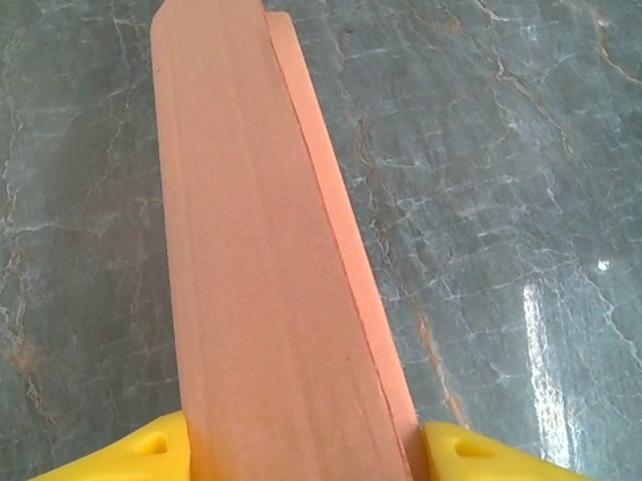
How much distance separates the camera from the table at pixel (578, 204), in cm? Approx. 26.0 cm
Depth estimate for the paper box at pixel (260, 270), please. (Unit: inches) Approx. 3.5 in
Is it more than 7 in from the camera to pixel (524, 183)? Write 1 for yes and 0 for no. 1
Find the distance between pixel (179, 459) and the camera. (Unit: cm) Approx. 7.5 cm
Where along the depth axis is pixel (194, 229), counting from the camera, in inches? Approx. 4.2 in
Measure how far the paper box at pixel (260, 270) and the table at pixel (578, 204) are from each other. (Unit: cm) Approx. 22.0 cm
